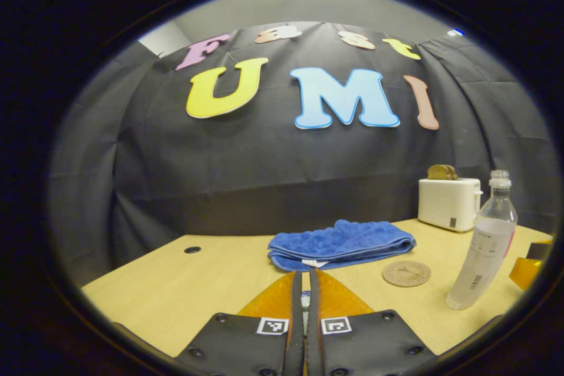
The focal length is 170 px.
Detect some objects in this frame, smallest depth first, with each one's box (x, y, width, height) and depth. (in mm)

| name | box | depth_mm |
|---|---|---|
| round wooden coaster | [382, 261, 49, 26] | 260 |
| blue towel | [268, 219, 148, 52] | 387 |
| yellow letter U | [186, 58, 82, 60] | 479 |
| blue letter M | [290, 67, 110, 62] | 519 |
| brown letter I | [404, 75, 35, 55] | 537 |

